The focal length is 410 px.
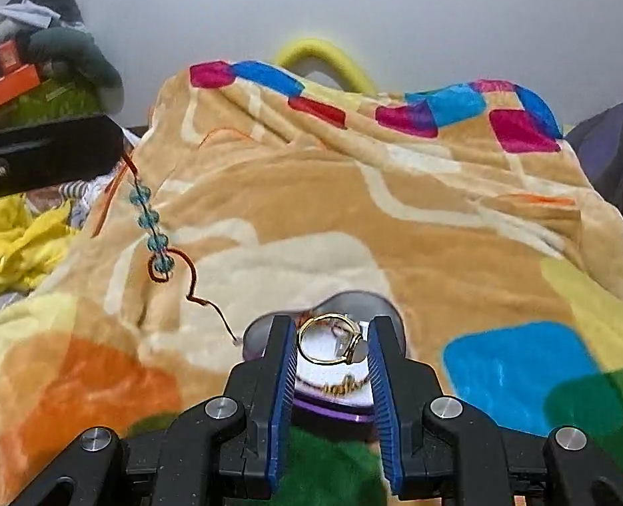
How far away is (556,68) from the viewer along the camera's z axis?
1.161m

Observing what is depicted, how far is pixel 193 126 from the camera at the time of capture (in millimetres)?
662

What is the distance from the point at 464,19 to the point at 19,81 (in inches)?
65.32

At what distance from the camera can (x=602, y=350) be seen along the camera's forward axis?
0.768 ft

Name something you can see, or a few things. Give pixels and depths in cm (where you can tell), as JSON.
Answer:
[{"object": "thin gold ring", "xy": [329, 339]}, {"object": "small round purple jewelry box", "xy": [338, 391], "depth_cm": 22.2}]

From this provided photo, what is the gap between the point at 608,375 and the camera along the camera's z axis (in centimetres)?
21.8

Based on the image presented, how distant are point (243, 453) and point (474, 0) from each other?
4.770ft

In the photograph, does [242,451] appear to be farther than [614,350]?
No

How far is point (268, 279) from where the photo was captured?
346 millimetres

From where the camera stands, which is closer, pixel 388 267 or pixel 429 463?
pixel 429 463

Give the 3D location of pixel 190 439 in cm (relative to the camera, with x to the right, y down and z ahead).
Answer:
(-2.3, 3.6, 7.1)

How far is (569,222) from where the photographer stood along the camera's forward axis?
1.385 feet

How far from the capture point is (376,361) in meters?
0.103

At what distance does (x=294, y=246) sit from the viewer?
1.187ft

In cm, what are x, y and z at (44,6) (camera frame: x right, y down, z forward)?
(-117.7, -104.4, 127.0)

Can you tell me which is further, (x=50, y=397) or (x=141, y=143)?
(x=141, y=143)

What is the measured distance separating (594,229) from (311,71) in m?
1.212

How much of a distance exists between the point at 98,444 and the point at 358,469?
16.6 centimetres
